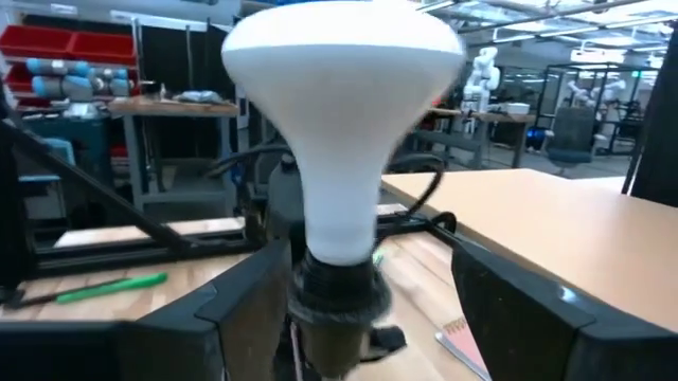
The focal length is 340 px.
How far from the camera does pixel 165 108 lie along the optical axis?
6.736ft

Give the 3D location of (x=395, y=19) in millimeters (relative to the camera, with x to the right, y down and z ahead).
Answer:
(18, -56, 111)

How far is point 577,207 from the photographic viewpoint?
95.1 centimetres

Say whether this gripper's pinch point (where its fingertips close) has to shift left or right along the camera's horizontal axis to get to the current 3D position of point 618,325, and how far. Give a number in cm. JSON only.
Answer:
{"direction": "right", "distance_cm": 3.6}

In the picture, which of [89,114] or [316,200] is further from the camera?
[89,114]

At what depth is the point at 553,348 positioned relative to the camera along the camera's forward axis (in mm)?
63

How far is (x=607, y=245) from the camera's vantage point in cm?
72.0

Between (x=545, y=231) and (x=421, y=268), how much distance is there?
0.370 metres

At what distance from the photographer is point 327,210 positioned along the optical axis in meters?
0.147

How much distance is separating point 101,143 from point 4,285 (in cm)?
178.6

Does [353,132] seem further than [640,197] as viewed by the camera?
No

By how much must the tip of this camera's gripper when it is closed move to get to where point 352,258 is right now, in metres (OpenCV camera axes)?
(-0.005, 0.012, 0.045)

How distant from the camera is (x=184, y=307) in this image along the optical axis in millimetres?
62

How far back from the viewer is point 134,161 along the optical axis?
7.098 ft

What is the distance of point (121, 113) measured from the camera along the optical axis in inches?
80.25

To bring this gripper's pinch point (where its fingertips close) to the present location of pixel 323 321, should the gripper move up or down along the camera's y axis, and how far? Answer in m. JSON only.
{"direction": "down", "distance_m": 0.040}

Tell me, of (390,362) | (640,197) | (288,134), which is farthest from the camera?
(640,197)

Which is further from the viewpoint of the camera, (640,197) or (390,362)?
(640,197)

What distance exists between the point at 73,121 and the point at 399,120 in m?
2.320

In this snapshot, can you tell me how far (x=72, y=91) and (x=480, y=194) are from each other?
7.345 feet

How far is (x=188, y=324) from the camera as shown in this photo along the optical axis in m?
0.056

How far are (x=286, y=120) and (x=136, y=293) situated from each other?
47.9cm

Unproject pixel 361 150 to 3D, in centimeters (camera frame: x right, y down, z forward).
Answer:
(0.8, -1.6, 13.5)

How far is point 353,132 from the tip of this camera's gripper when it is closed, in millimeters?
45

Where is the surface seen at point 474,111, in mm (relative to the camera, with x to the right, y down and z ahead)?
(1290, -775, 3309)

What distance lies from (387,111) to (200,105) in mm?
2200

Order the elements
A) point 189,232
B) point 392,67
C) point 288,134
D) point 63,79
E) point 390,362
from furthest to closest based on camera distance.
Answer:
point 63,79, point 189,232, point 390,362, point 288,134, point 392,67
